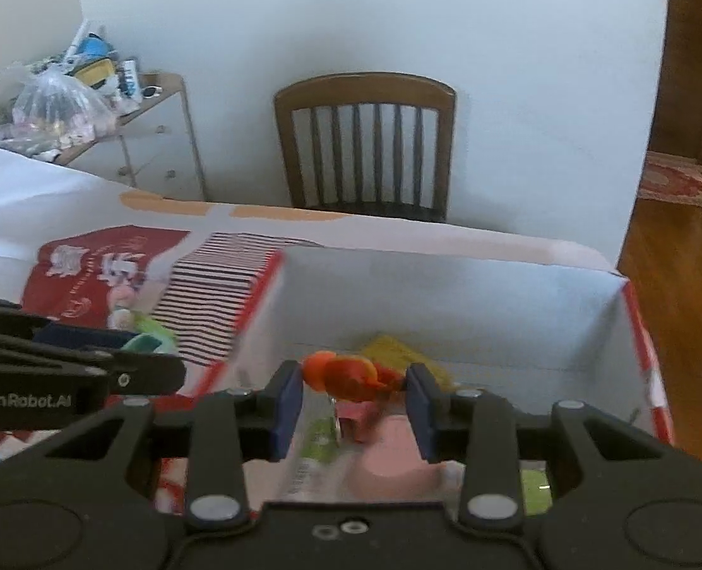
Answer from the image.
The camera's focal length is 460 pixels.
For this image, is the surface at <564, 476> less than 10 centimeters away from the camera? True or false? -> true
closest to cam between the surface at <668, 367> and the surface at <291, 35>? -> the surface at <291, 35>
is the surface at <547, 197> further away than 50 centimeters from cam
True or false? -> true
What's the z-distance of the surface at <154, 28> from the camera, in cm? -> approx. 114.0 centimeters
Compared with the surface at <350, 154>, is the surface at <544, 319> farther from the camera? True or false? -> false
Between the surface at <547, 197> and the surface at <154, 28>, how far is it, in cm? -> approx. 123.1 centimeters
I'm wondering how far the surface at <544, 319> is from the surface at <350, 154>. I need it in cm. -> approx. 97.5 centimeters
